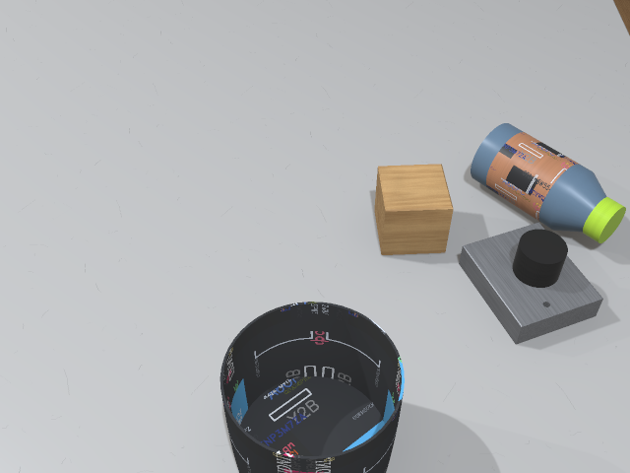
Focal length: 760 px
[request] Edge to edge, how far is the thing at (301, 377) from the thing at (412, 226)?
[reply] 11.0 centimetres
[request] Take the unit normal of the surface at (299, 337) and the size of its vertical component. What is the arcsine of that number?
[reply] 1 degree
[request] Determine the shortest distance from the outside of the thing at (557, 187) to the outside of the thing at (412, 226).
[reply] 3.3 centimetres
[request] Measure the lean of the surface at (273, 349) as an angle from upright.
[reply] 1 degree
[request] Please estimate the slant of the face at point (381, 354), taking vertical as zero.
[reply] 0 degrees
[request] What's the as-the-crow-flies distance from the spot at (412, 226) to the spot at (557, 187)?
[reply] 10.4 centimetres
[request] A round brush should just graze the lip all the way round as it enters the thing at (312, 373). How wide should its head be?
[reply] 8.9 centimetres
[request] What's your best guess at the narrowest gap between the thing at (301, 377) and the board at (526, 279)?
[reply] 10.3 centimetres
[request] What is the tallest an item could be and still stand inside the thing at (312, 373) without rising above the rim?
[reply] 6.8 centimetres
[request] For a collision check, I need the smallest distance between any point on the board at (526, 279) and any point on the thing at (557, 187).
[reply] 0.5 centimetres
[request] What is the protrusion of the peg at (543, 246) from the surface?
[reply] 2.3 centimetres
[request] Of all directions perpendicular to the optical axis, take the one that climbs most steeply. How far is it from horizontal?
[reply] 44 degrees
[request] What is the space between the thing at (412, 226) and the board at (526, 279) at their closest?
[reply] 1.3 centimetres
